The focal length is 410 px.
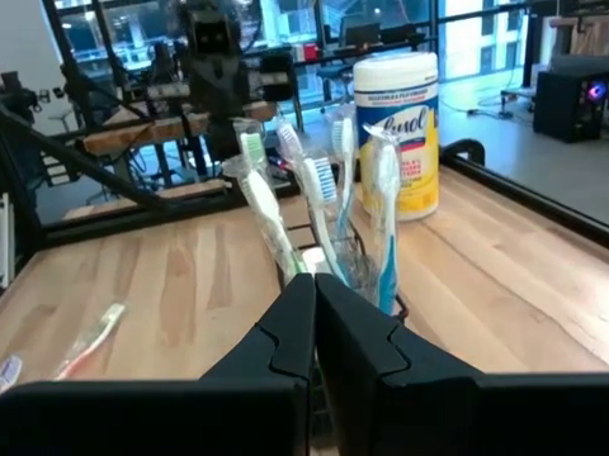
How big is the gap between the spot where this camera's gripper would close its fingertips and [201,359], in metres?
0.314

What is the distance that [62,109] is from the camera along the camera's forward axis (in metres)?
2.149

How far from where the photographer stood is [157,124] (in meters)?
1.573

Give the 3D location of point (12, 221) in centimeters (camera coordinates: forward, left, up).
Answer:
(60.9, 45.1, 1.1)

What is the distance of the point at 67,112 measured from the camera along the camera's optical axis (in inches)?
85.34

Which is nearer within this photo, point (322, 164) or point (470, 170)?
point (322, 164)

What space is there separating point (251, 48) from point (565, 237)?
43.1 cm

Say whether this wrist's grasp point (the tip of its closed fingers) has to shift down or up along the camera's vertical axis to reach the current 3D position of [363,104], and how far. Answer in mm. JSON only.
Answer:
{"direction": "up", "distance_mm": 174}

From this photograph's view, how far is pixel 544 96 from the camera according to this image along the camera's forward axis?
10.358 ft

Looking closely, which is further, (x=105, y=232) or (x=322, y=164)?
(x=105, y=232)

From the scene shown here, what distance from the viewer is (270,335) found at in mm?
71

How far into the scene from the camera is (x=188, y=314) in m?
0.451

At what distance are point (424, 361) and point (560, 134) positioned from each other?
3592mm

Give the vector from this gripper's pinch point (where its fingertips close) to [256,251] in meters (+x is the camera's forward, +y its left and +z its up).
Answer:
(0.452, 0.069, -0.014)

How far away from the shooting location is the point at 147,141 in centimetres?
158.2

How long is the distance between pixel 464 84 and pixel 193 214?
486.8cm

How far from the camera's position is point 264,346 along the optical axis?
6.7cm

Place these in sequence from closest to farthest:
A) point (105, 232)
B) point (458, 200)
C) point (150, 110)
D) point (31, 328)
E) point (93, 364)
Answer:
point (93, 364)
point (31, 328)
point (458, 200)
point (105, 232)
point (150, 110)

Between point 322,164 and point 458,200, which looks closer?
point 322,164

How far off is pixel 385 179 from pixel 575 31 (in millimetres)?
4009

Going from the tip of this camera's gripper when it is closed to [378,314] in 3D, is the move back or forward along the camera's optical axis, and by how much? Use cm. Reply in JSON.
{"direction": "back", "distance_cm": 2.8}

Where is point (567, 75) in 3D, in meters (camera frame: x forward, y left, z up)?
(2.918, -1.800, 1.048)

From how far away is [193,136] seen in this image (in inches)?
62.44

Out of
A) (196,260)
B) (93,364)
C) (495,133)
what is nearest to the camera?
(93,364)

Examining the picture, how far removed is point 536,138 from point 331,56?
1918mm

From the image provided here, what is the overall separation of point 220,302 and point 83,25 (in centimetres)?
346.5

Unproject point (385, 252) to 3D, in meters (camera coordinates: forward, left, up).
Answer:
(0.256, -0.049, -0.015)
